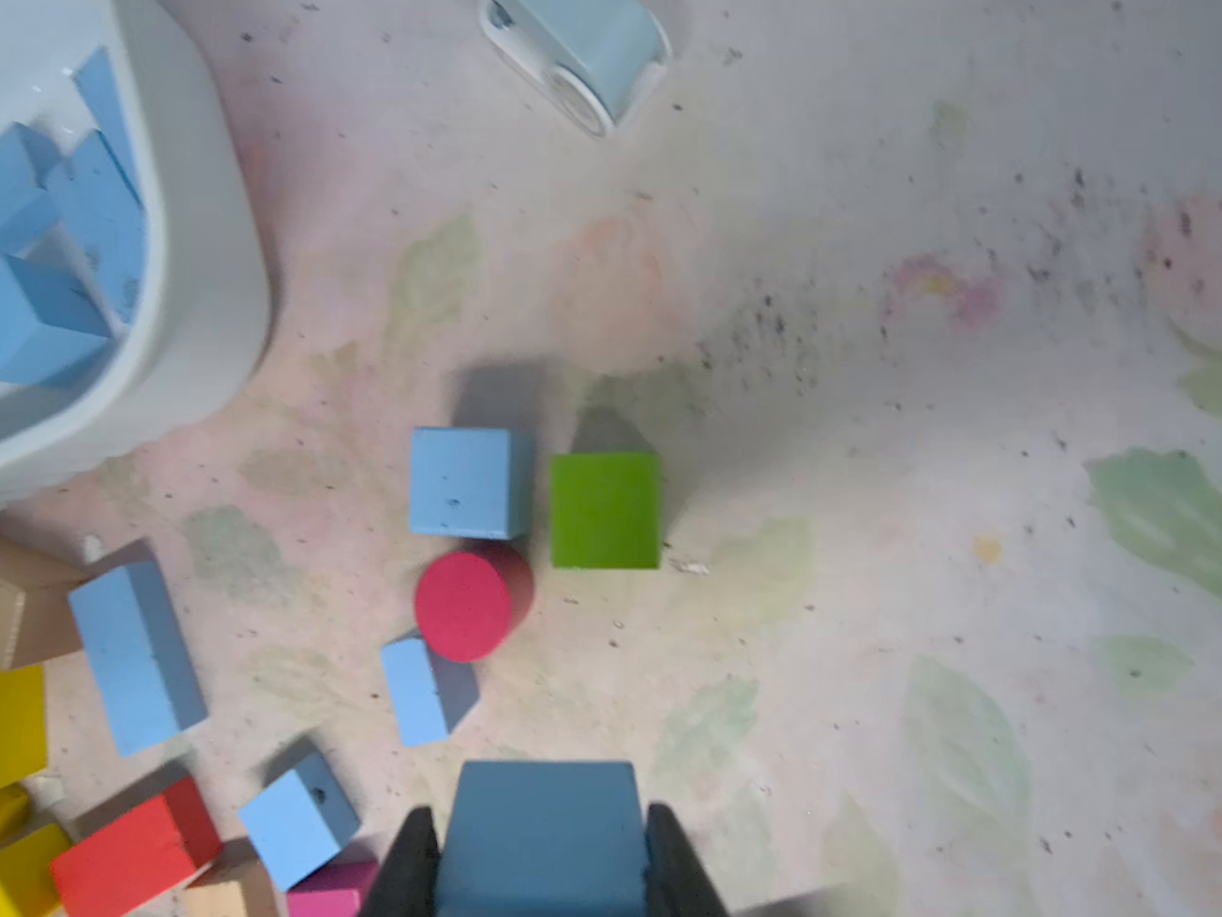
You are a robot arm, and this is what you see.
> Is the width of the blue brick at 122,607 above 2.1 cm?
yes
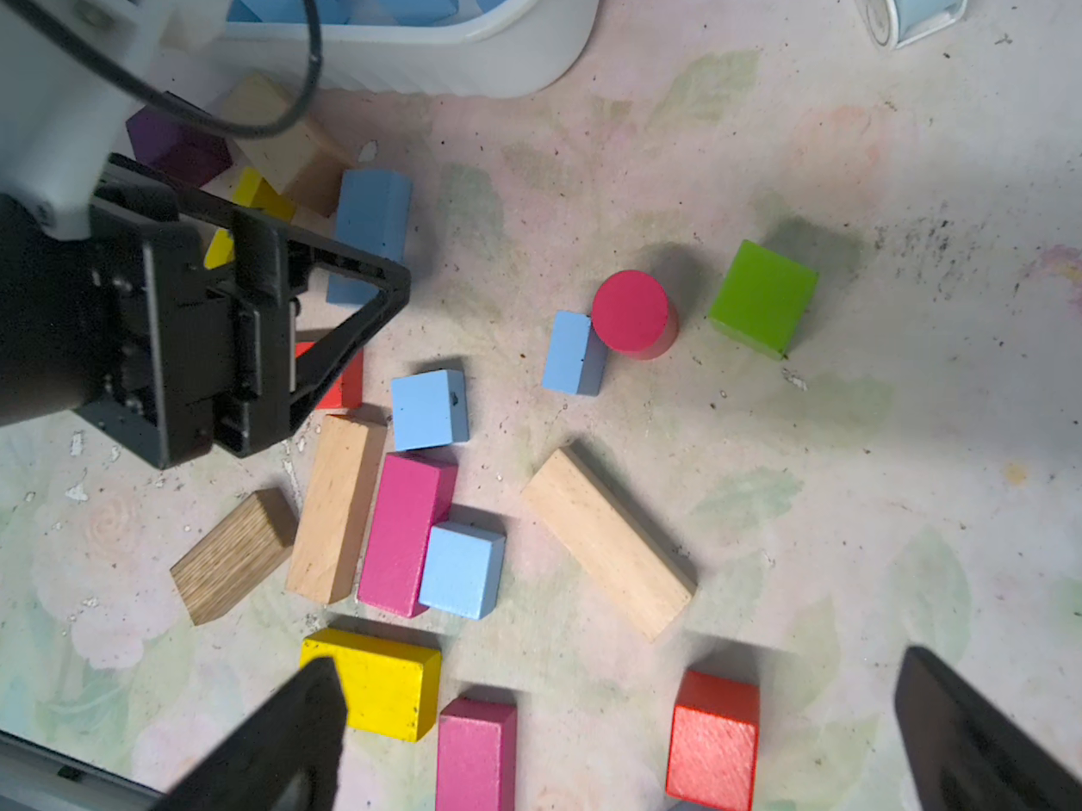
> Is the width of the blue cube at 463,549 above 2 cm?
yes
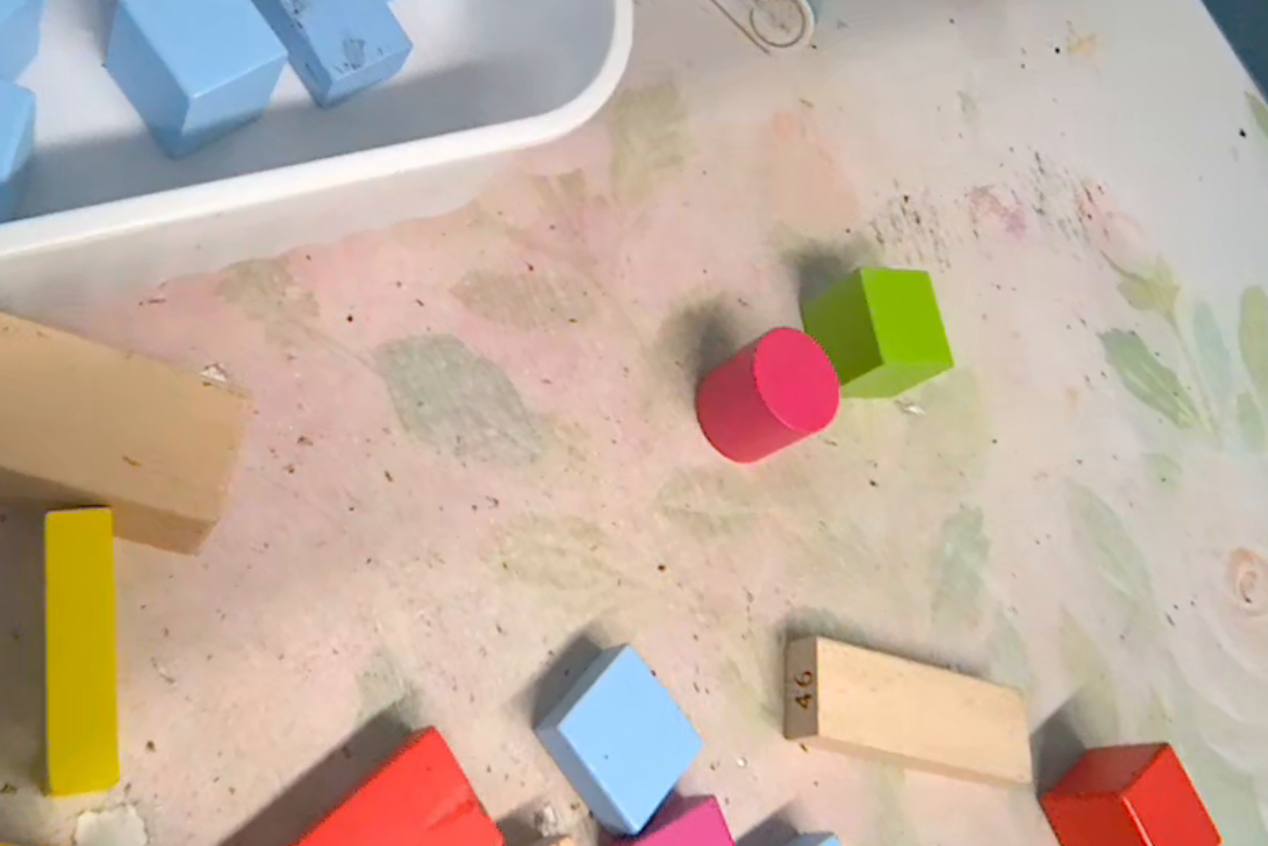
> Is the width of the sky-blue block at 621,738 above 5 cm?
no
